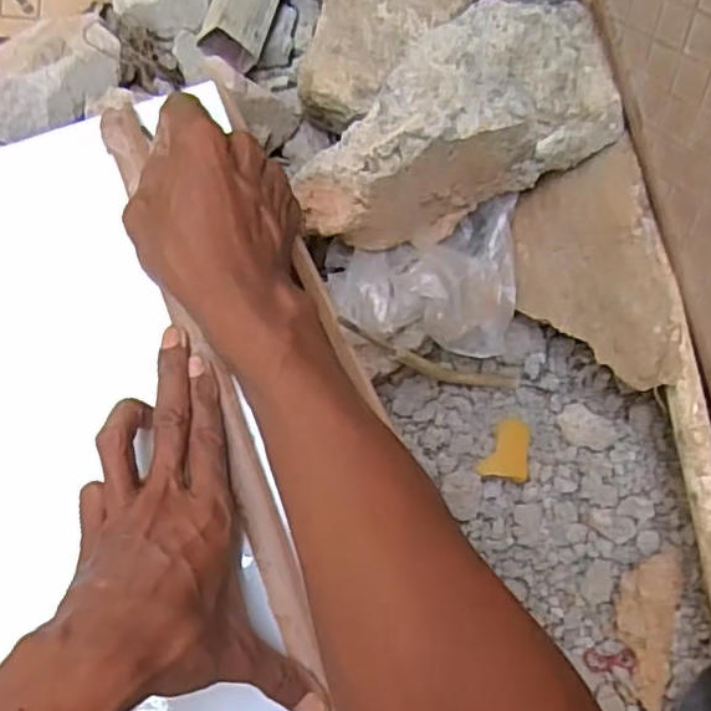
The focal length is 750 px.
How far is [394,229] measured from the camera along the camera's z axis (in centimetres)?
47.3

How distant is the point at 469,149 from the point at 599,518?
25.4 centimetres

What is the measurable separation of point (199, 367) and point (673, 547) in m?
0.322

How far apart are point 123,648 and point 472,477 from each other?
282 millimetres

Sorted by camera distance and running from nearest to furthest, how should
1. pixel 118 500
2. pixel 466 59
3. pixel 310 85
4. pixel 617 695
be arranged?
pixel 118 500 < pixel 466 59 < pixel 617 695 < pixel 310 85

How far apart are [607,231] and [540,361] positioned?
0.102 metres

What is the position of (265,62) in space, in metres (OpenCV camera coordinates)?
(-0.067, -0.215, 0.569)

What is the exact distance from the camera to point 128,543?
33.6cm

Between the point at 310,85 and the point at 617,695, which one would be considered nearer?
the point at 617,695

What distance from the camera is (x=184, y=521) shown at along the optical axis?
0.346 meters

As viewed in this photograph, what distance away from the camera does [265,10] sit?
544 millimetres

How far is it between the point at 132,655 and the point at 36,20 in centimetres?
47.9

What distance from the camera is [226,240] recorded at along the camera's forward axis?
1.133 ft

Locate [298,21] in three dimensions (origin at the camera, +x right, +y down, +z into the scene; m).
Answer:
(-0.043, -0.250, 0.583)

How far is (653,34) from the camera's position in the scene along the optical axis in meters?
0.424

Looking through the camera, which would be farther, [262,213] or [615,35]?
[615,35]

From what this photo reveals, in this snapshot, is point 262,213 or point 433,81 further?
point 433,81

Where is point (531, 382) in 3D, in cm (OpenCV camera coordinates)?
(12.3, 1.9, 53.2)

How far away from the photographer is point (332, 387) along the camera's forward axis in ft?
1.018

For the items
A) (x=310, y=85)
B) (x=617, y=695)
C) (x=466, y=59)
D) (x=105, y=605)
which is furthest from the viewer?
(x=310, y=85)

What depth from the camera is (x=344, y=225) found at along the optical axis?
1.500 ft

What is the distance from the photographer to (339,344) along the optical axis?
47.3 centimetres

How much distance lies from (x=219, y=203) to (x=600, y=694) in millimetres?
384
